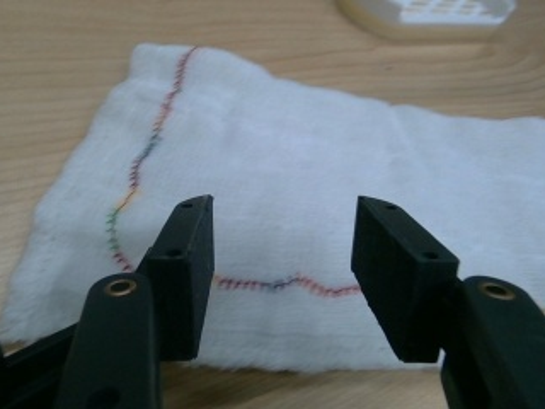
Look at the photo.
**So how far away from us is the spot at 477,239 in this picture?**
Approx. 0.185m

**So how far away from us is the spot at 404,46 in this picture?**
Approx. 0.277m

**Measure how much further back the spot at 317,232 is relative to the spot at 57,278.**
Approx. 0.040m

